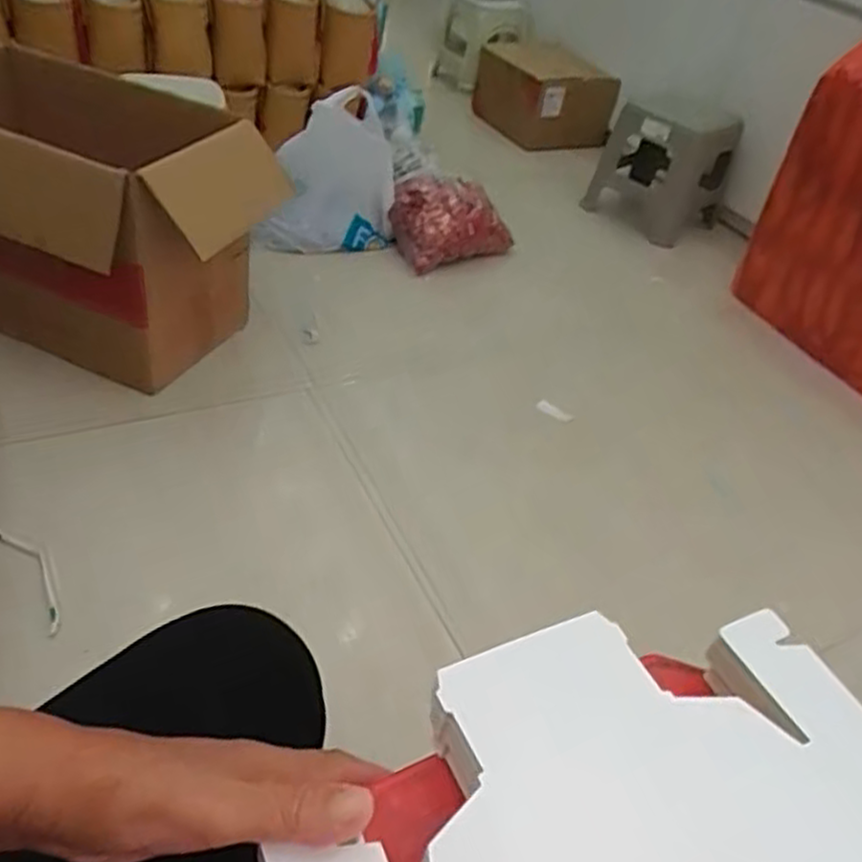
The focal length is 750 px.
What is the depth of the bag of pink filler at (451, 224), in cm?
177.4
